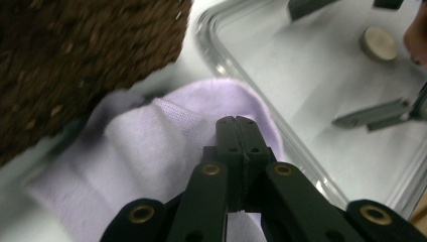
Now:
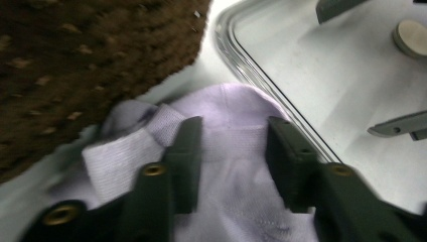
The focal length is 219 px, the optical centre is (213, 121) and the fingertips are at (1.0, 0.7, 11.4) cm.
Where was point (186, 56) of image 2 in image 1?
[168, 55]
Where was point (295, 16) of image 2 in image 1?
[273, 18]
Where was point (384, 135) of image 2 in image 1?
[345, 127]
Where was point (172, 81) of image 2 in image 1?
[154, 77]
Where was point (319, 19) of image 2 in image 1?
[290, 18]
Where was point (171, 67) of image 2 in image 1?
[153, 64]
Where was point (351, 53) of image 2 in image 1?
[321, 53]
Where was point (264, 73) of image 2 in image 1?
[243, 71]
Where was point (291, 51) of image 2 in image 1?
[269, 52]
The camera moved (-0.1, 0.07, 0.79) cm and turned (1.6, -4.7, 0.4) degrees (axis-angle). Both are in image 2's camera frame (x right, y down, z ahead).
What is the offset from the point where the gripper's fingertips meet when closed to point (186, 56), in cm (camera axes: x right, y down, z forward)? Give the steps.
Match in image 1: (168, 55)
Lens distortion: small
With the camera's turn undone = (168, 55) rotated by (-1.6, 4.7, -0.4) degrees = (186, 63)
Shift in y = 63 - 56 = 7 px, too small to triangulate
Depth ~ 12.3 cm
Right of the camera = (x - centre x) * depth / focal length = (186 - 213) * 12.3 / 219 = -1.5 cm
Down from the camera = (y - centre y) * depth / focal length = (56 - 121) * 12.3 / 219 = -3.7 cm
Offset = (right, down, depth) - fingertips = (-1.5, -3.7, 12.3) - (1.0, 0.7, 11.4) = (-2.5, -4.4, 0.9) cm
Is that point where the fingertips would close? no
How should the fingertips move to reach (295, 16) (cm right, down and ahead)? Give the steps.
Match in image 1: (273, 18)
Lens distortion: small
With the camera's turn undone = (273, 18) rotated by (-1.6, 4.7, -0.4) degrees = (291, 22)
Shift in y = 22 - 16 = 6 px, too small to triangulate
Depth ~ 17.1 cm
Right of the camera = (x - centre x) * depth / focal length = (295 - 213) * 17.1 / 219 = 6.4 cm
Down from the camera = (y - centre y) * depth / focal length = (16 - 121) * 17.1 / 219 = -8.2 cm
Offset = (right, down, depth) - fingertips = (6.4, -8.2, 17.1) - (1.0, 0.7, 11.4) = (5.4, -8.9, 5.7) cm
Is that point where the fingertips would close? no
